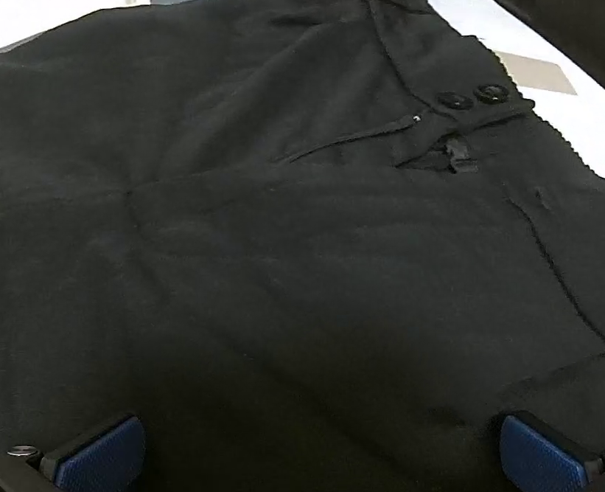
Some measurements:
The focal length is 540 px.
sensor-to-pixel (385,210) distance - 0.192 m.
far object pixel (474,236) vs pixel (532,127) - Pixel (532,127).
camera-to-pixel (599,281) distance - 0.165 m.
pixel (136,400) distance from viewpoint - 0.156 m.
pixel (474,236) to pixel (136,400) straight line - 0.123 m.
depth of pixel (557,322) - 0.157 m.
